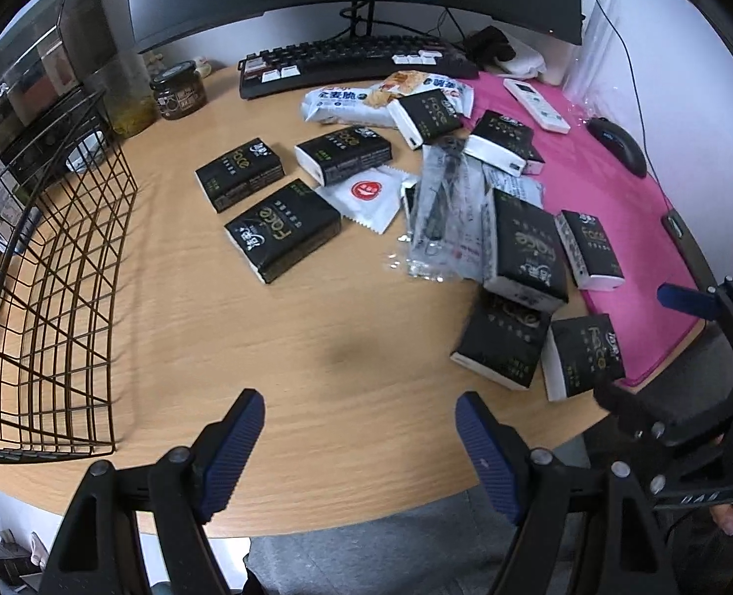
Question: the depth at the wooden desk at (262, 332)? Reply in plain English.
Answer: 170 millimeters or so.

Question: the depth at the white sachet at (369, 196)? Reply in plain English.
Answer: 209 millimeters or so.

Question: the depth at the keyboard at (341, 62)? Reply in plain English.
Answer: 282 millimeters or so.

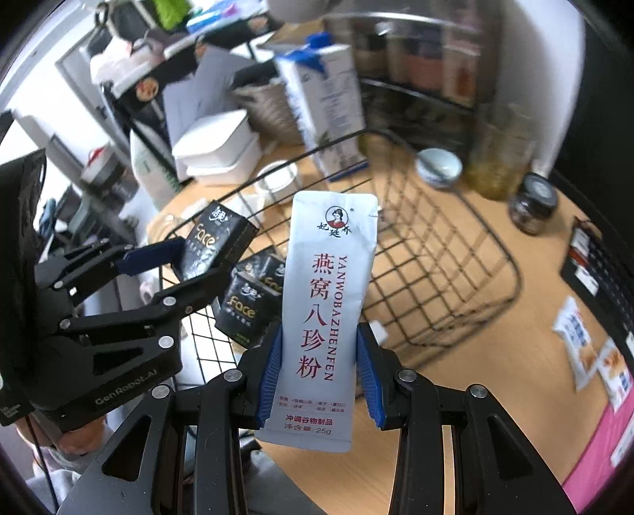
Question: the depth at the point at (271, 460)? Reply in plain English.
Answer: 211 millimeters or so.

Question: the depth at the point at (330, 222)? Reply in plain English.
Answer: 130 millimeters or so.

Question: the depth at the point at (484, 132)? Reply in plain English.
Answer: 204 millimeters or so.

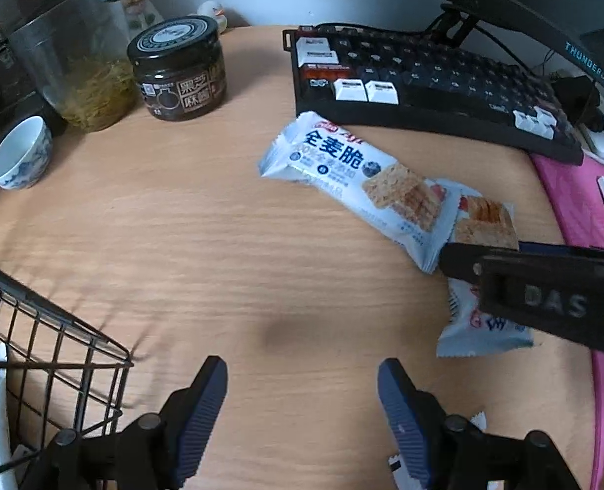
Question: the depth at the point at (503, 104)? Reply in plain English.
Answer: 202 millimeters or so.

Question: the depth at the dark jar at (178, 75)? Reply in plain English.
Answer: 161 millimeters or so.

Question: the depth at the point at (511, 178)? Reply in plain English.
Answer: 203 millimeters or so.

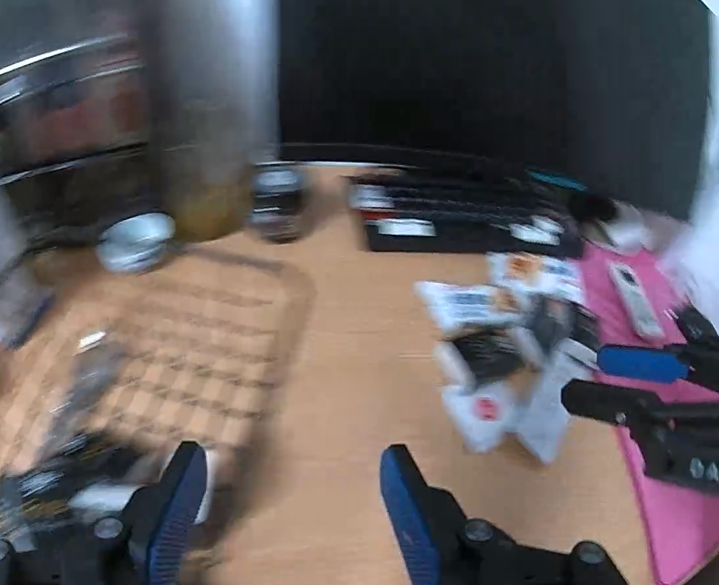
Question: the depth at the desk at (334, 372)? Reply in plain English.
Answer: 315 millimeters or so.

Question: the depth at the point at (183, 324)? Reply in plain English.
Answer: 322 millimeters or so.

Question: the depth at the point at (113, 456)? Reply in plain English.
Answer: 208 millimeters or so.

